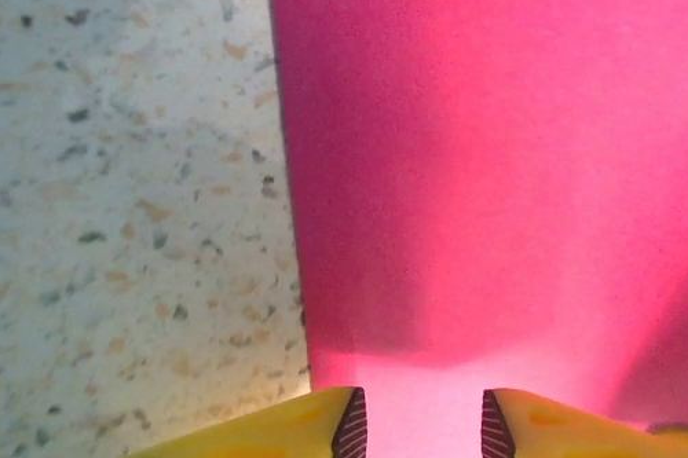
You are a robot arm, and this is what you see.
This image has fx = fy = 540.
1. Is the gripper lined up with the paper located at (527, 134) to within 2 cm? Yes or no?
no
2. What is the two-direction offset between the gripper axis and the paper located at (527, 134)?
1.8 cm to the right / 4.2 cm up
